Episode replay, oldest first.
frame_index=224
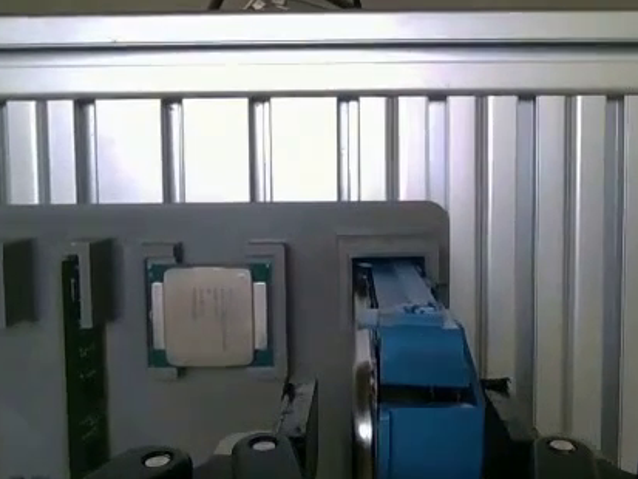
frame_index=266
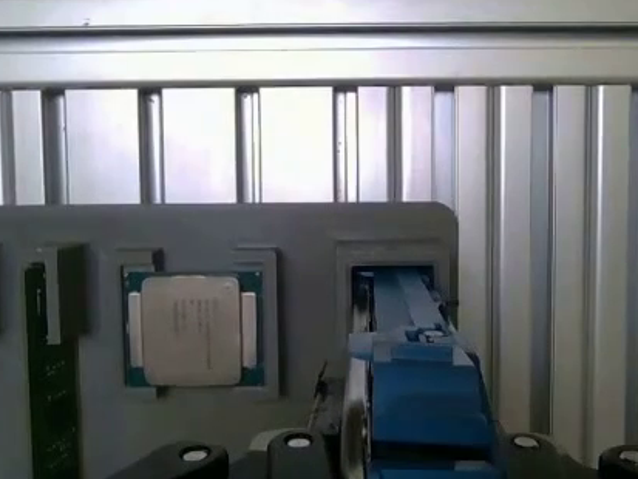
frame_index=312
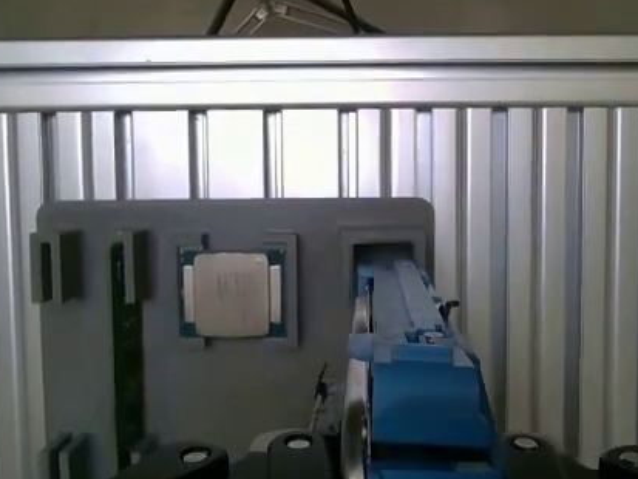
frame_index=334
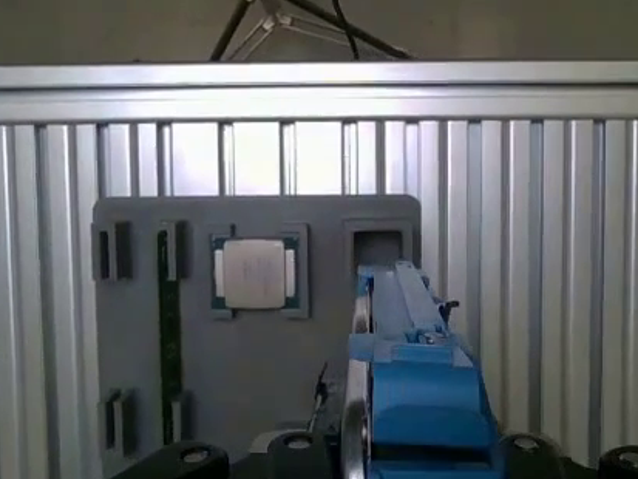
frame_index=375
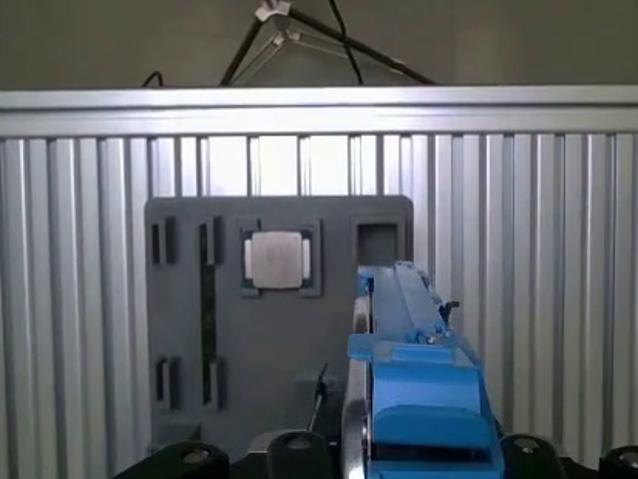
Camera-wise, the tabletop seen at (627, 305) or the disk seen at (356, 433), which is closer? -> the disk
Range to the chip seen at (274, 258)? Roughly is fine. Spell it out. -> four hundred fifty-eight millimetres
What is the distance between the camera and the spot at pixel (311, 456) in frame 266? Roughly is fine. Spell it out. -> one hundred ten millimetres
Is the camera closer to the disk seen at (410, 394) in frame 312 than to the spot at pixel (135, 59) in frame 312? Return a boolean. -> true
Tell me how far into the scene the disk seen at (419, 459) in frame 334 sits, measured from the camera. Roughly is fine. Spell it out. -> one hundred eight millimetres
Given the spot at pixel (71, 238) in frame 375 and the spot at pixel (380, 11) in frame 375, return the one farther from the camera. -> the spot at pixel (380, 11) in frame 375
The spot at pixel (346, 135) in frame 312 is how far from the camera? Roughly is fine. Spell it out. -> three hundred twenty-one millimetres
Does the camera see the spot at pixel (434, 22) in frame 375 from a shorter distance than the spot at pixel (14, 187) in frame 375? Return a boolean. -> false
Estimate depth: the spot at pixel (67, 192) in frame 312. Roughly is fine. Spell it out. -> three hundred twenty-six millimetres
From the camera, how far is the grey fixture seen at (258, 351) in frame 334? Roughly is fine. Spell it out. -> three hundred ninety-one millimetres
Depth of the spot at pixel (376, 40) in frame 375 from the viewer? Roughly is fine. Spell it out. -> one thousand two hundred fifty-four millimetres
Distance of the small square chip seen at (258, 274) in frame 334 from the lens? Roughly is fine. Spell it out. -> three hundred seventy-four millimetres
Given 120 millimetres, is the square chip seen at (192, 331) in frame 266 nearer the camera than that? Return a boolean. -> false
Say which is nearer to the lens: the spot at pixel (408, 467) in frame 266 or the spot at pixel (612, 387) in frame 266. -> the spot at pixel (408, 467) in frame 266
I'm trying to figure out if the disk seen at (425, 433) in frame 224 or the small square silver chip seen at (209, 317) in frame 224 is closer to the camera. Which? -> the disk
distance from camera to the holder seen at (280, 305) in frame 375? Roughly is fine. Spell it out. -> four hundred seventy-two millimetres
